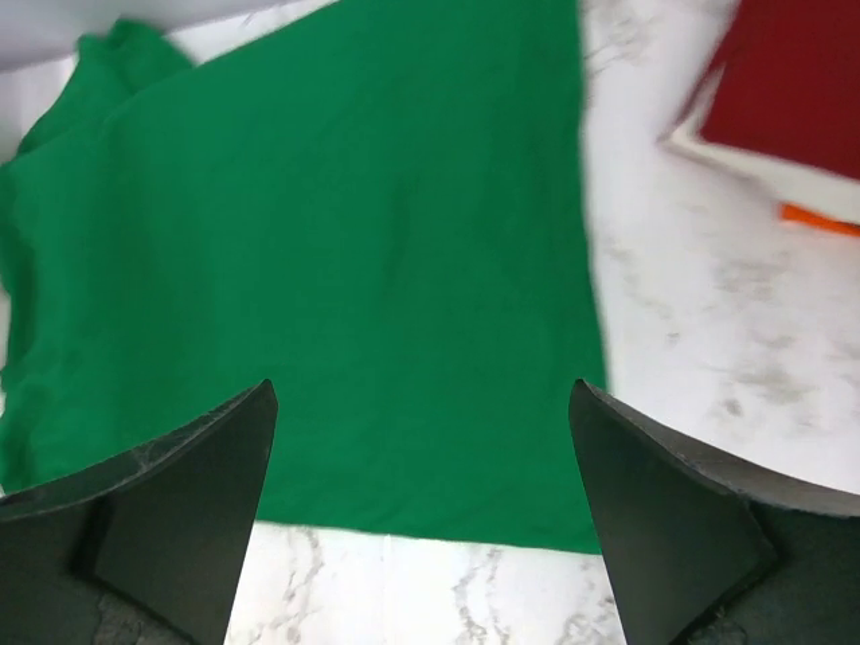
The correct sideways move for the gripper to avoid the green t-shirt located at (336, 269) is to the right.
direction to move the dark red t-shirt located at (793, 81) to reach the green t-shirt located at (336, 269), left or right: left
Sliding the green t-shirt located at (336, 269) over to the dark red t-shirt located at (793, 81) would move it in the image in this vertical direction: up.
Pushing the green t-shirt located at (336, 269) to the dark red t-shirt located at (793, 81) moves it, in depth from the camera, closer
